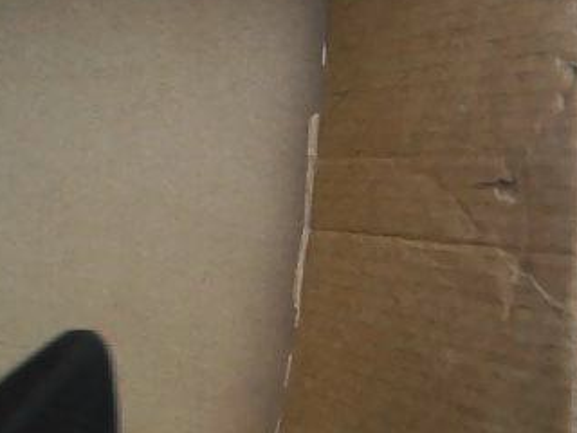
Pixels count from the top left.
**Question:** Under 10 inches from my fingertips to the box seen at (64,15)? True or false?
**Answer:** true

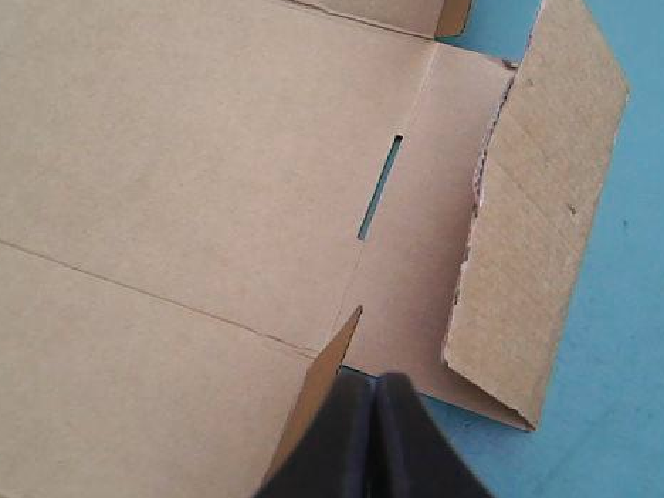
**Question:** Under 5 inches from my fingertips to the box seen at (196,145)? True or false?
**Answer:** false

